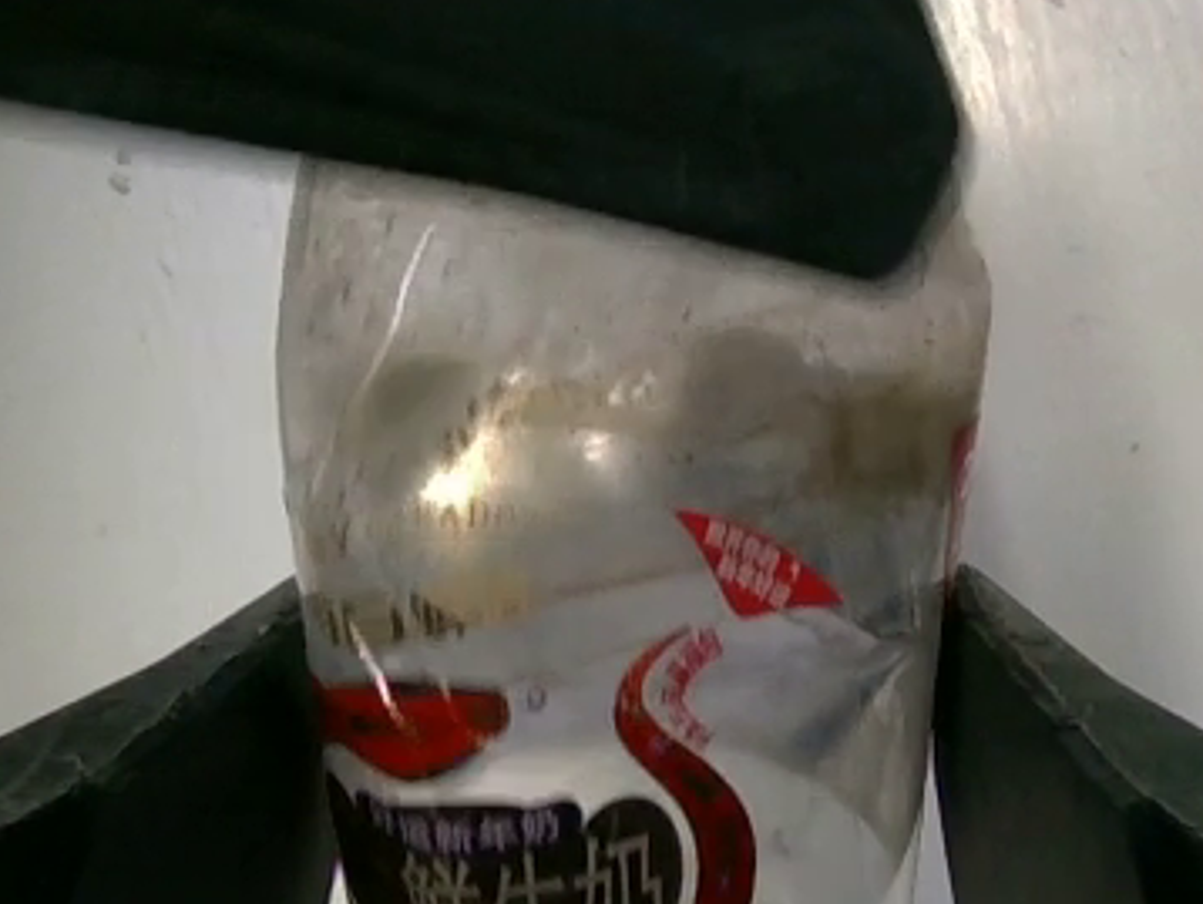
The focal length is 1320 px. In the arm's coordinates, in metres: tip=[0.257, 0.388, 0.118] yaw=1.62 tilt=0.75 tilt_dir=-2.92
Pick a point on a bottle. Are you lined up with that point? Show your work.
Bottle: at (626, 482)
Going straight down, the gripper lands at: (646, 593)
Error right in the picture ≈ 0.007 m
Error up in the picture ≈ 0.020 m
Picture right, in the arm's axes = (cos(yaw), sin(yaw)) = (cos(1.62), sin(1.62)) = (-0.049, 0.999)
Picture up, in the arm's axes = (-sin(yaw), cos(yaw)) = (-0.999, -0.049)
Move = error right · picture right + error up · picture up = 0.007 · (-0.049, 0.999) + 0.020 · (-0.999, -0.049) = (-0.020, 0.006) m
New position = tip + move = (0.257, 0.388) + (-0.020, 0.006) = (0.237, 0.394) m
Distance to move = √((-0.020)² + 0.006²) = 0.021 m
Lined up (within 0.02 m)? 0.021 ≥ 0.02, so no
